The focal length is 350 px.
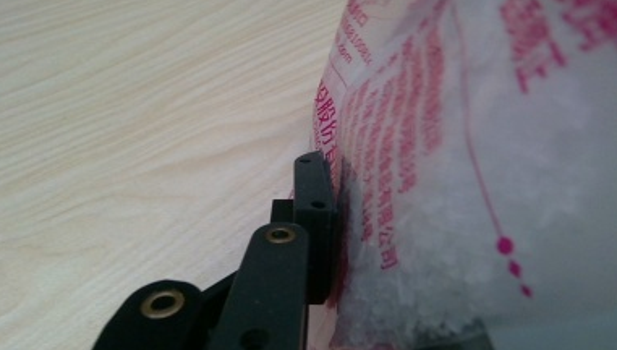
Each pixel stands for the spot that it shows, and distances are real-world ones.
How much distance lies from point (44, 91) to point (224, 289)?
190 mm

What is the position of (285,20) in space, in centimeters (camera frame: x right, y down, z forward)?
(-1.6, -10.6, 24.4)

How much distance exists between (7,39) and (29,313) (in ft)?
0.606

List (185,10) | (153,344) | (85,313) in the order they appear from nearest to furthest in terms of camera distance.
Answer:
(153,344) < (85,313) < (185,10)

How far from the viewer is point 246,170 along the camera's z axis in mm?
167

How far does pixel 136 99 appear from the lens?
0.631ft

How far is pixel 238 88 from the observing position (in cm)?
20.1

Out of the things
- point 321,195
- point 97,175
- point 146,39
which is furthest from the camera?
point 146,39

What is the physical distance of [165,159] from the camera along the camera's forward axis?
6.65 inches

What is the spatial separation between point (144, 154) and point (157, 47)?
0.087 meters

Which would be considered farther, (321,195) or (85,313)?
(85,313)

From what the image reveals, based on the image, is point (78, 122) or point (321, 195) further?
point (78, 122)

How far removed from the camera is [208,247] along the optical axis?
14.3 cm

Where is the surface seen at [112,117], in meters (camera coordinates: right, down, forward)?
(-0.102, -0.030, 0.184)

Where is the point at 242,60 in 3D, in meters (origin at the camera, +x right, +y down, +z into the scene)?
(-0.040, -0.069, 0.216)

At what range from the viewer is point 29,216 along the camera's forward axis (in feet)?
0.487

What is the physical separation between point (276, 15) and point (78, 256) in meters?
0.193

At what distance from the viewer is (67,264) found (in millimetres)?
136

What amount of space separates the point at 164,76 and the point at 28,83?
0.074 meters

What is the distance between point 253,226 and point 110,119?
0.329 ft

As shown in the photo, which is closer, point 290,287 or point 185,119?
point 290,287

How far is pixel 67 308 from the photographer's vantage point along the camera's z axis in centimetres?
12.7

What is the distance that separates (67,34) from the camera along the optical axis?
224mm
